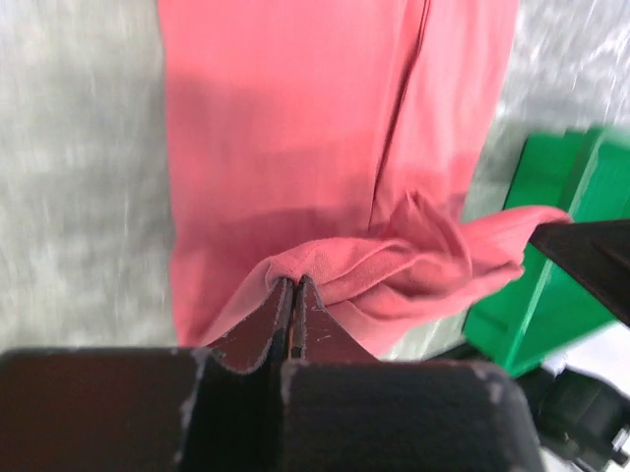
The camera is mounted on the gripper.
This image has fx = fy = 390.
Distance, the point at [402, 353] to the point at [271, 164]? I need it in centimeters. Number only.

24.4

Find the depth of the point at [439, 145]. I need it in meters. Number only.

0.270

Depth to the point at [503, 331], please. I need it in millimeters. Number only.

375

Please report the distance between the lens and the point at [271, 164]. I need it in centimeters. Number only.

20.9

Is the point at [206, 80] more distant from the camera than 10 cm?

Yes

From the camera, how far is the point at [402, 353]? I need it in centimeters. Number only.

36.8

